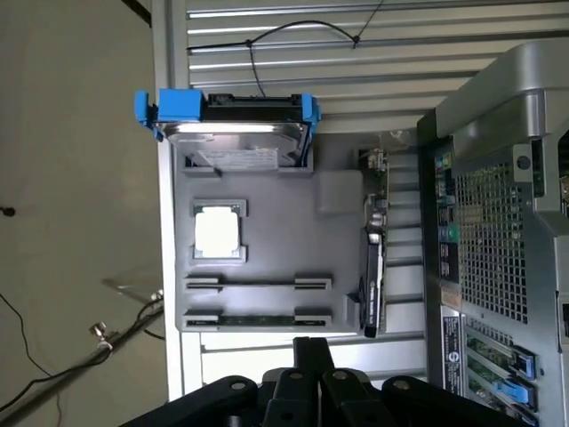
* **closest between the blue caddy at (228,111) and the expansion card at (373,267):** blue caddy
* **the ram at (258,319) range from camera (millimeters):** 354
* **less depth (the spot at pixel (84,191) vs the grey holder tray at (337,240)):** grey holder tray at (337,240)
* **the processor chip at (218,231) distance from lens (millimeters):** 350
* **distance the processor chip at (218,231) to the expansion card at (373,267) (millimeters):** 155
